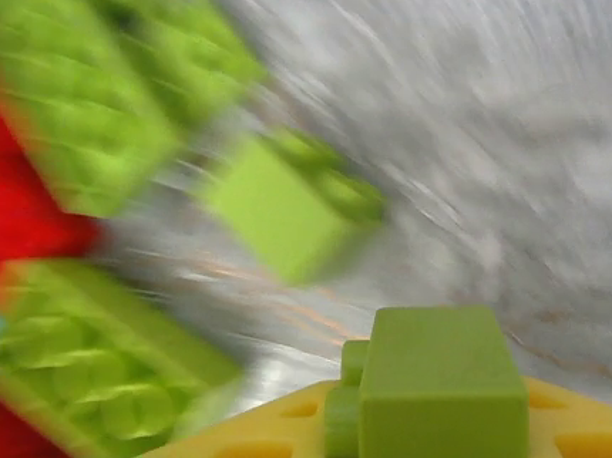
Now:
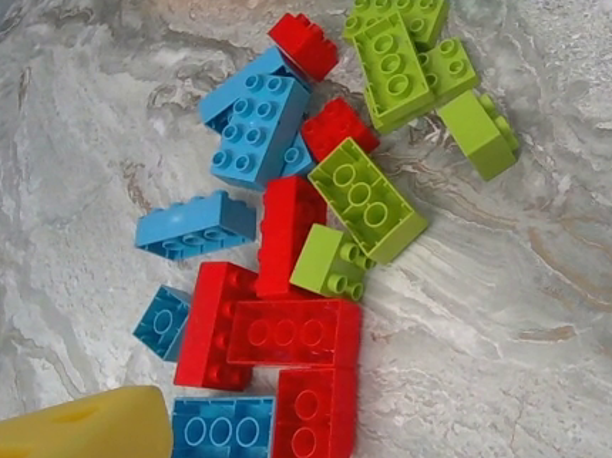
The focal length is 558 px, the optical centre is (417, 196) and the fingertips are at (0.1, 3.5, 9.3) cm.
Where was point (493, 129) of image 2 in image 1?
[327, 215]
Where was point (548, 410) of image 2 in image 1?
out of view
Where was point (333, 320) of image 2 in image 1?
out of view
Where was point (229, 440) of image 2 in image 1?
out of view
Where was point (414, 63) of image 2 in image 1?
[121, 64]
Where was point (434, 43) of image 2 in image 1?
[149, 4]
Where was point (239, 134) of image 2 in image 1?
out of view
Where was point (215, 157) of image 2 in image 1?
out of view
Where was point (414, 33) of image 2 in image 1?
out of view
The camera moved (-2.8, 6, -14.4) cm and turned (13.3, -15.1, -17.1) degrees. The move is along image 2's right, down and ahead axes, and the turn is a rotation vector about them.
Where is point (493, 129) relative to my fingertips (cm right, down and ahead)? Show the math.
In image 1: (327, 215)
Lens distortion: small
With the camera's turn undone = (327, 215) rotated by (-13.3, 15.1, 17.1) degrees = (452, 340)
Shift in y = 340 - 129 = 211 px
Pixels from centre = 340 - 196 = 144 px
Depth = (focal length * move down - pixels from centre * move ahead) / shift = (558 * 6 - 144 * (-14.4)) / 211 = (3348 - (-2073.6)) / 211 = 5421.6 / 211 = 25.7 cm
Right of the camera = (x - centre x) * depth / focal length = (493 - 417) * 25.7 / 558 = 3.5 cm
Down from the camera = (y - centre y) * depth / focal length = (129 - 196) * 25.7 / 558 = -3.1 cm
From the fingertips = (right, down, depth) - fingertips = (3.5, -3.1, 25.7) - (0.1, 3.5, 9.3) = (3.4, -6.6, 16.4) cm
If I closed now, would that point be between the fingertips? no
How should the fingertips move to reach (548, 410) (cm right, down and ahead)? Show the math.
In image 1: out of view, so can't triangulate
Estimated depth ~ 23.2 cm
Right of the camera = (x - centre x) * depth / focal length = (548 - 417) * 23.2 / 558 = 5.4 cm
Down from the camera = (y - centre y) * depth / focal length = (410 - 196) * 23.2 / 558 = 8.9 cm
From the fingertips = (right, down, depth) - fingertips = (5.4, 8.9, 23.2) - (0.1, 3.5, 9.3) = (5.3, 5.4, 13.9) cm
If I closed now, would that point be between the fingertips? no
